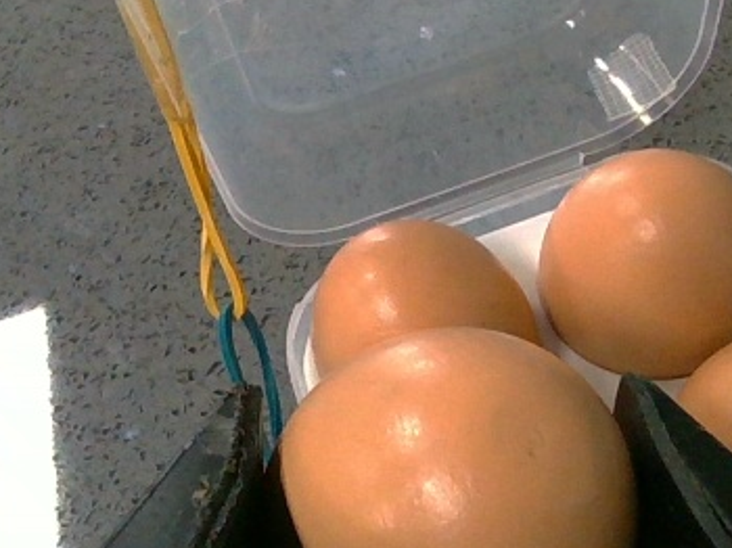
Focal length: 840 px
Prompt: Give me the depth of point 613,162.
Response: 15.9 centimeters

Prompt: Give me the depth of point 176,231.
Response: 24.5 centimeters

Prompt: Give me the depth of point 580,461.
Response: 8.4 centimeters

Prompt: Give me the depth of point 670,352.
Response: 14.8 centimeters

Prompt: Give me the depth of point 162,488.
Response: 7.9 centimeters

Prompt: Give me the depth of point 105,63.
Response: 30.5 centimeters

